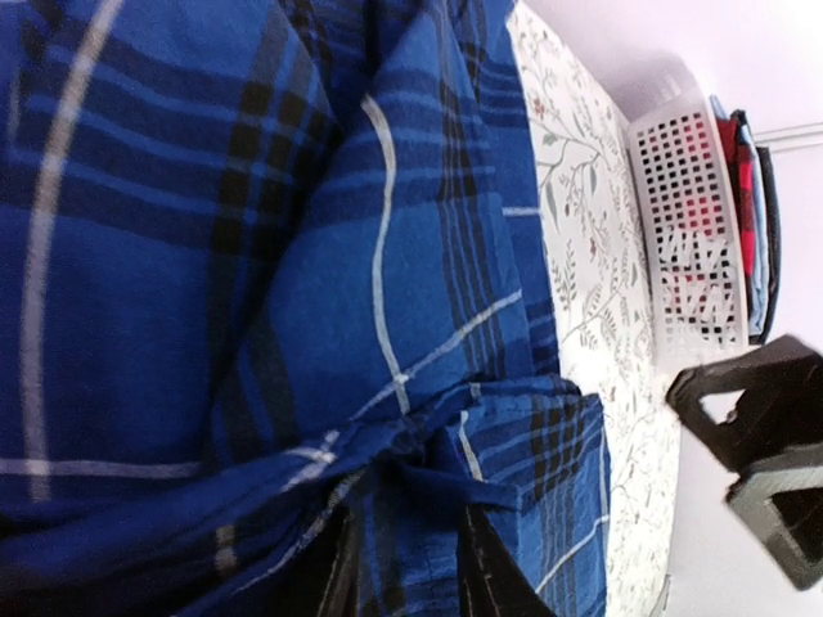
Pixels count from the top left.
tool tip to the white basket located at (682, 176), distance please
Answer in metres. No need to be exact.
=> It measures 0.42 metres.
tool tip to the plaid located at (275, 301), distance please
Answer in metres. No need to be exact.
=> It measures 0.06 metres.
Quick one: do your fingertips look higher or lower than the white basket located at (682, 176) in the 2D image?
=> In the 2D image, the fingertips appear lower than the white basket located at (682, 176).
